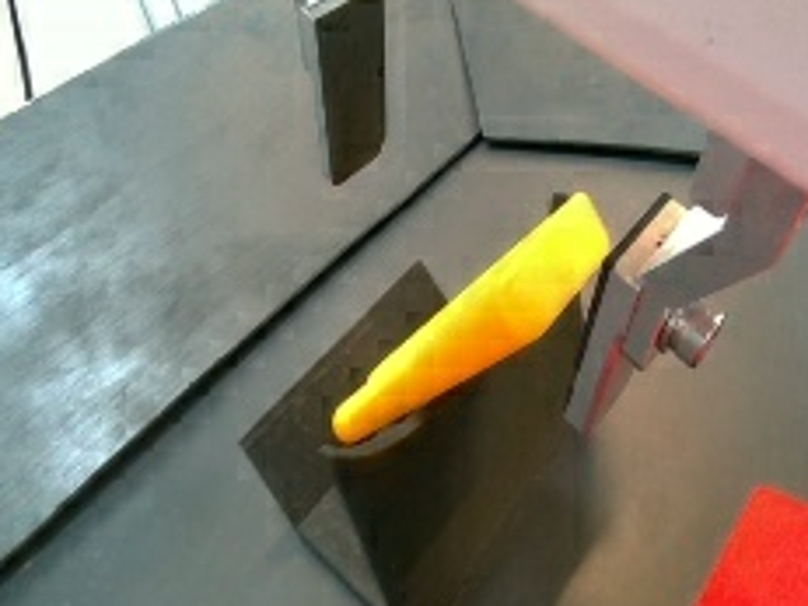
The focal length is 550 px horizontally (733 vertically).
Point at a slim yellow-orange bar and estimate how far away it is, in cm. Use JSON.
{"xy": [522, 295], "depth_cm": 12.9}
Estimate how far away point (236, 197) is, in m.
0.398
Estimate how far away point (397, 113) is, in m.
0.461
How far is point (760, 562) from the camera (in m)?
0.125
